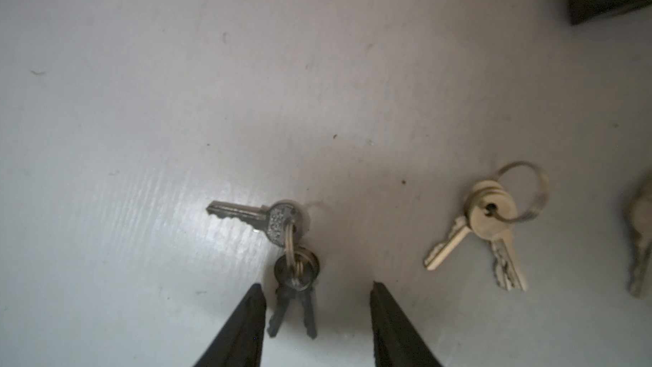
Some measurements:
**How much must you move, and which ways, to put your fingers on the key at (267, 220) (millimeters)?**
Left by 19 mm, up by 24 mm, forward by 14 mm.

